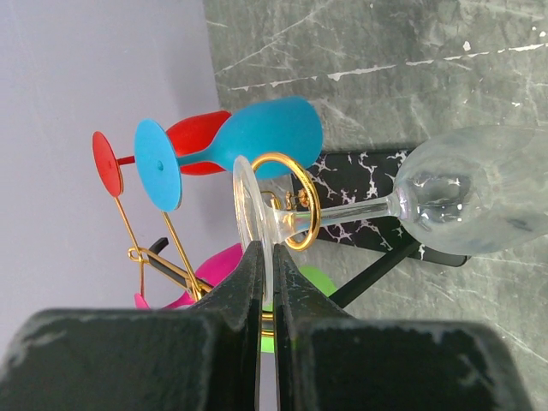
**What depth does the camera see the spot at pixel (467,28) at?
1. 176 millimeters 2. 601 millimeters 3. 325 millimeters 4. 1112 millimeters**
3.

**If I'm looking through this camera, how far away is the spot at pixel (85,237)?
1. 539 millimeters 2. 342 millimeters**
1.

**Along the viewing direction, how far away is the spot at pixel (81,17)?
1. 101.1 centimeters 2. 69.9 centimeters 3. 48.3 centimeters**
3.

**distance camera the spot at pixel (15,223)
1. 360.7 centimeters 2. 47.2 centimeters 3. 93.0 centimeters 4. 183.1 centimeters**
2.

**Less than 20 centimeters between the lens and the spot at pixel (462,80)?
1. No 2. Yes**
1.

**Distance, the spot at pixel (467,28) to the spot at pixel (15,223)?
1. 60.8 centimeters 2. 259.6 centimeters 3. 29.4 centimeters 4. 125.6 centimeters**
1.

